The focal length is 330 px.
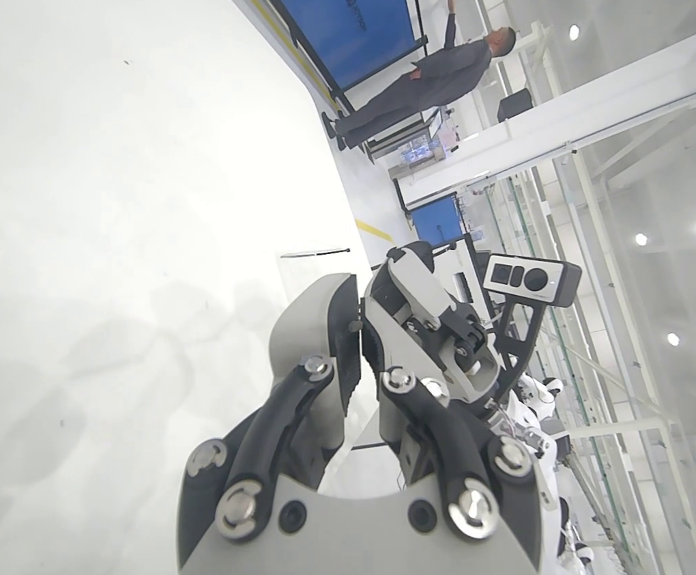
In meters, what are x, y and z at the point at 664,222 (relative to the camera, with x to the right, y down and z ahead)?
(2.842, -0.587, 2.694)

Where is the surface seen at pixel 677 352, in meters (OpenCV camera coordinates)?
(3.232, 0.631, 2.894)

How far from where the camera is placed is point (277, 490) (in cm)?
6.2

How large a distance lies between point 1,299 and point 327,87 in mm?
3331

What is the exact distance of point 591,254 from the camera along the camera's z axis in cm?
346.3

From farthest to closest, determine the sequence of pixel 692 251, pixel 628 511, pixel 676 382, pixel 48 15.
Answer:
pixel 628 511
pixel 676 382
pixel 692 251
pixel 48 15

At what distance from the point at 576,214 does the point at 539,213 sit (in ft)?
1.201

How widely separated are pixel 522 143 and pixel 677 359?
2674mm

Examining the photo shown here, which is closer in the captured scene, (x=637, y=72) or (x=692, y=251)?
(x=637, y=72)

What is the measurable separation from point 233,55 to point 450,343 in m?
0.407

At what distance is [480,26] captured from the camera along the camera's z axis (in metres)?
3.383

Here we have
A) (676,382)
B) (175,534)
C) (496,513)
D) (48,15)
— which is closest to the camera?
(496,513)

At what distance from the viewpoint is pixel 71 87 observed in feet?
0.593

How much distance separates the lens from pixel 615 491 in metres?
3.564

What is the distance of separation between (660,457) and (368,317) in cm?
504.9

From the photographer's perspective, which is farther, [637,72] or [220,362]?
[637,72]

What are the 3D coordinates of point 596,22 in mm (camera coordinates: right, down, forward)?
(2175, -2323, 2627)

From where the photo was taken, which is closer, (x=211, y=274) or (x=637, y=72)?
(x=211, y=274)

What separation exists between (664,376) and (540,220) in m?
2.089

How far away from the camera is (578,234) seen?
3.457 m

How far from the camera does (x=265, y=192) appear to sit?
355 millimetres

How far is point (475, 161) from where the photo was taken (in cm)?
266.5

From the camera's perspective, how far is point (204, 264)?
23.6 cm
